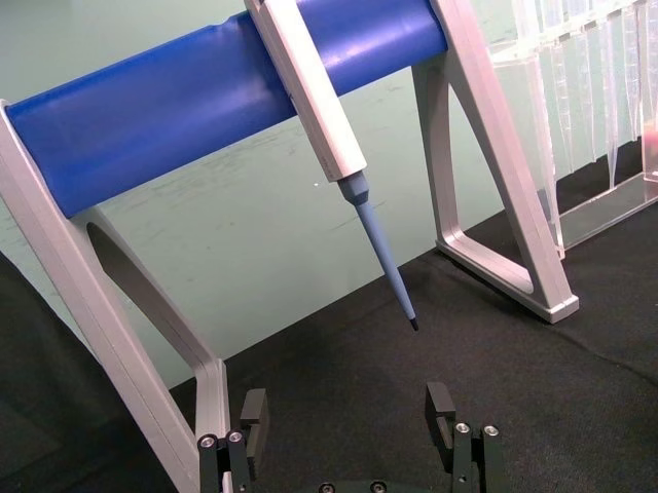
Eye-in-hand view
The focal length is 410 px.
Quick one: depth of the spot at <569, 259>?
A) 637 mm
B) 347 mm
C) 1168 mm
D) 2142 mm

B)

For this image, is the camera closer to the spot at <351, 412> or not, when compared with the spot at <179, 150>?
A) No
B) Yes

A)

What depth does the camera see the spot at <497, 266> at?
A) 1045 mm
B) 609 mm
C) 207 mm
D) 355 mm

D)

From the spot at <351, 412>, how far is the spot at <324, 370>?
A) 18 mm
B) 57 mm
C) 32 mm

B)

